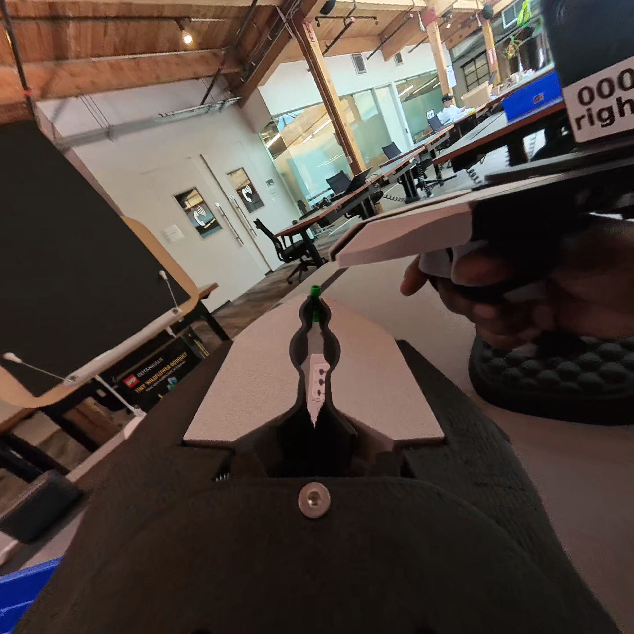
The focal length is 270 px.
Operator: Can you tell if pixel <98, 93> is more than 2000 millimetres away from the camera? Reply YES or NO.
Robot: YES
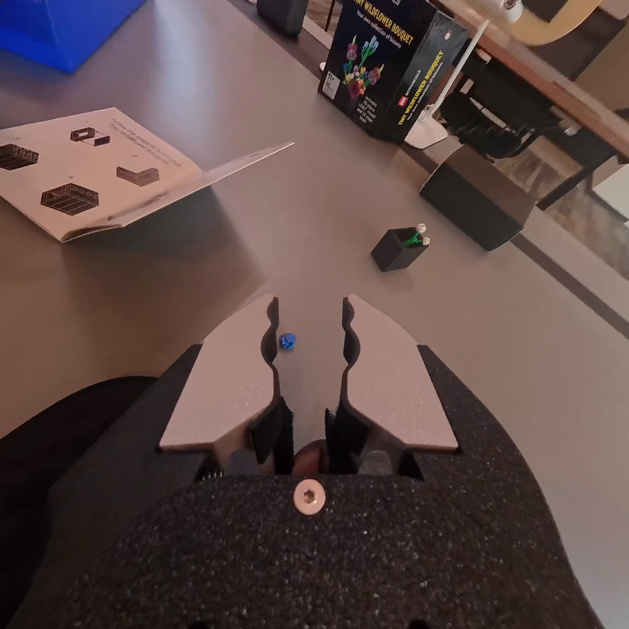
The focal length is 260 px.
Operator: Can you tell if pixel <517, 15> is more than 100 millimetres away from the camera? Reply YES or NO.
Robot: YES
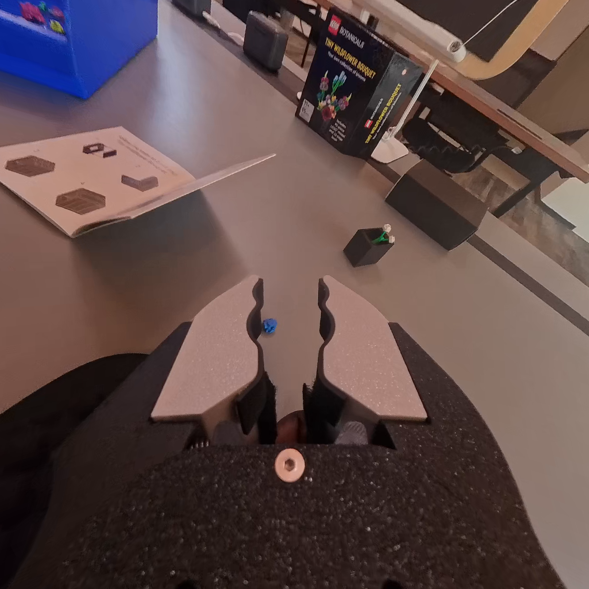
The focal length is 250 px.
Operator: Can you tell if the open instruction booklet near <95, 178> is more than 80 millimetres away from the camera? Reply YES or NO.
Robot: YES
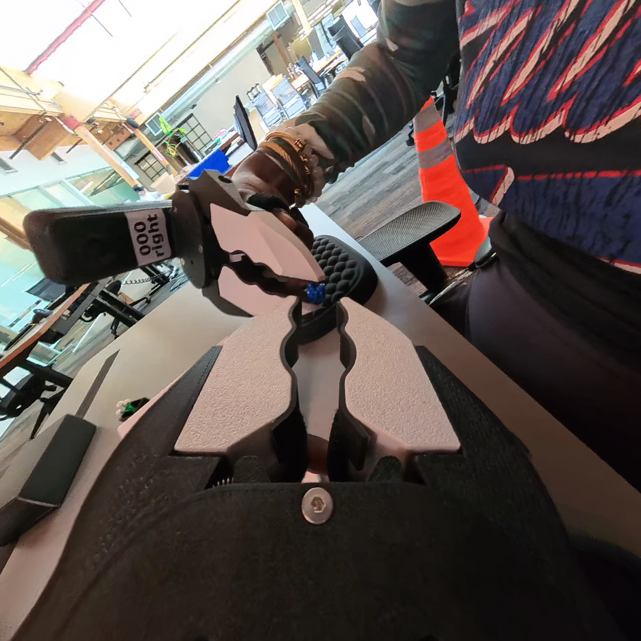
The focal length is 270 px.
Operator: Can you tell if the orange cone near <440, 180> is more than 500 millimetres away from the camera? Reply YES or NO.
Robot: YES
